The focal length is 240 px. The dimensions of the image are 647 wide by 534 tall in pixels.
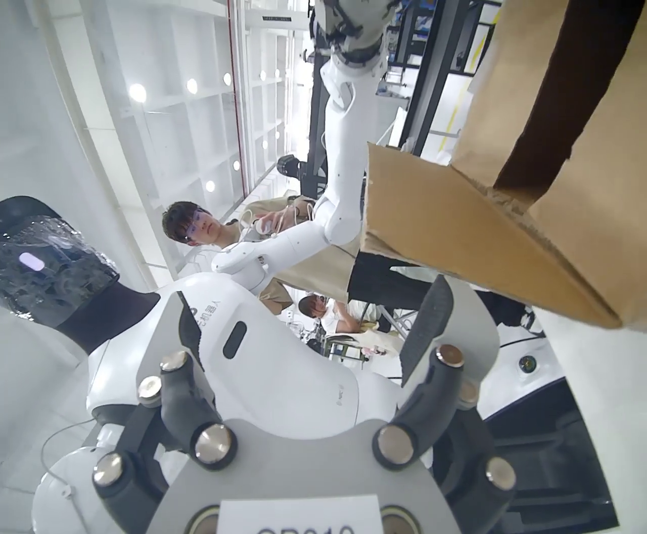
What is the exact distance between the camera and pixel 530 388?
0.66 metres

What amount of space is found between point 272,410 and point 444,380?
1.238ft

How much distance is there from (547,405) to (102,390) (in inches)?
40.36

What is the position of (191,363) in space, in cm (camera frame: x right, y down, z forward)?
(-3.9, 3.1, 7.7)

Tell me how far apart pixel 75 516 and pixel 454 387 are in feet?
1.49

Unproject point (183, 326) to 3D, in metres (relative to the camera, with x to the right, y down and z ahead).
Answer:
(-0.051, 0.023, 0.094)

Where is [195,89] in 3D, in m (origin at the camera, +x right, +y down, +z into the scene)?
(-2.066, -3.063, 4.007)

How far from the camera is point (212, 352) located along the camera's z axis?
35.9 centimetres

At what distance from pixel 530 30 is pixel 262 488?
33.2cm

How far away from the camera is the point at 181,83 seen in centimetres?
378.4

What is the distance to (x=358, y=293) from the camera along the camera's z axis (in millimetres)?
1017

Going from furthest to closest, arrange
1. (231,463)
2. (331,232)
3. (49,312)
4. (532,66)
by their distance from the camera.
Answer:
(331,232) > (49,312) > (532,66) > (231,463)

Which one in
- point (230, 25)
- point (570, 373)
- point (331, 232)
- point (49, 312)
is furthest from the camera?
point (230, 25)

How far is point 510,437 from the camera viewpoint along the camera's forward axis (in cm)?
71.4

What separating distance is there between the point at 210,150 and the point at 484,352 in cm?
549.7

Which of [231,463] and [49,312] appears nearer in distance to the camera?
[231,463]

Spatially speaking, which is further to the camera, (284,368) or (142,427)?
(284,368)

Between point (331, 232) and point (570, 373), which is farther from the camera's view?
point (331, 232)

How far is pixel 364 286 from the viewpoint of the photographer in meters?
1.00

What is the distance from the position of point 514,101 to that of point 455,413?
0.868ft

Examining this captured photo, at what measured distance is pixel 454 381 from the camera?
6.8cm

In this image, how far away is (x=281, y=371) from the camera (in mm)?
417

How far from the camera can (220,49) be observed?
4.14 m
